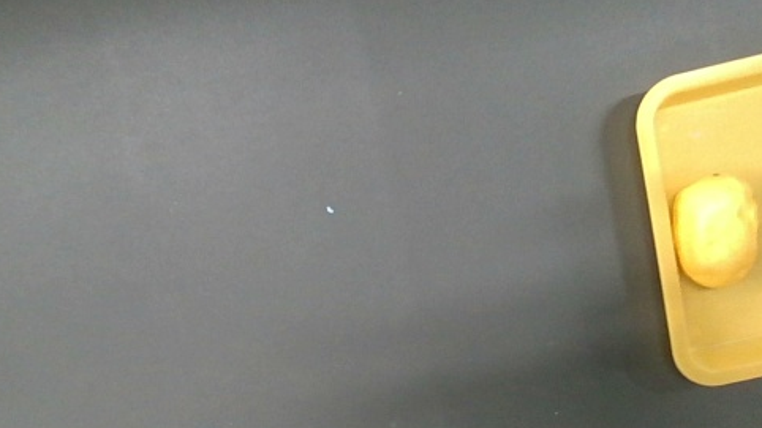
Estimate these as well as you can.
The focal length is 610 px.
Swinging the camera to the left, is the potato at x=716, y=229 lost from view earlier or later than the middle of the current shot?
1) later
2) earlier
Answer: 2) earlier
To grab the tray at x=664, y=160, should the gripper move toward the right or left side of the image?
1) right
2) left
Answer: 1) right
